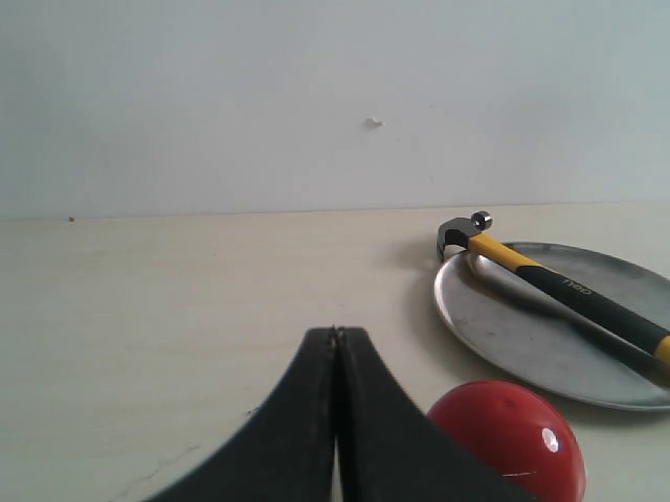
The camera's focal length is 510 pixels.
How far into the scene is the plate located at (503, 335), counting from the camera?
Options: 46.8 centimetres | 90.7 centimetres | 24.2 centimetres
46.8 centimetres
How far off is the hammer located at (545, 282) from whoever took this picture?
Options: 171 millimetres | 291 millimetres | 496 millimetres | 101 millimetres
496 millimetres
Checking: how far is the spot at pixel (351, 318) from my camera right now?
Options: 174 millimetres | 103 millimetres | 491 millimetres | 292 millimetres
491 millimetres
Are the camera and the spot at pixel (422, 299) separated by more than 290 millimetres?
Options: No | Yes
Yes
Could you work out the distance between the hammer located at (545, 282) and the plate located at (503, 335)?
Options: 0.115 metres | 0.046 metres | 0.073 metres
0.073 metres
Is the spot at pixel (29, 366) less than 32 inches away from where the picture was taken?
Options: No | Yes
Yes
